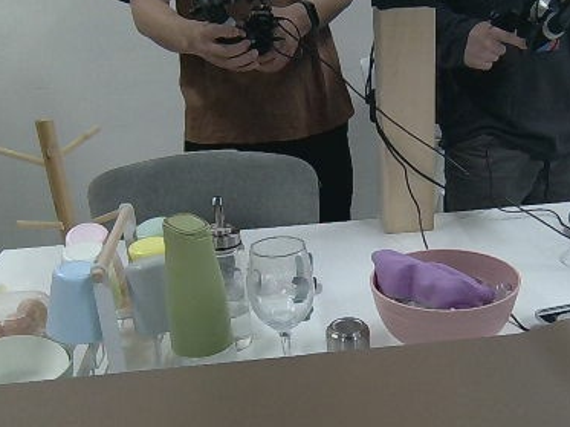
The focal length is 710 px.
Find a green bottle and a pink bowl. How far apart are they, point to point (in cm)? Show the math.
Green bottle: pixel (194, 282), depth ≈ 75.5 cm
Pink bowl: pixel (414, 325), depth ≈ 86.3 cm
Offset in the image plane ≈ 24.7 cm
Depth offset = 86.3 − 75.5 = 10.8 cm
Straight-line distance = √(offset in the image plane² + depth offset²) = √(24.7² + 10.8²) = 27.0 cm
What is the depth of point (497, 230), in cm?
134.4
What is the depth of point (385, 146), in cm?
127.6
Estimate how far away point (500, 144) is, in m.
1.644
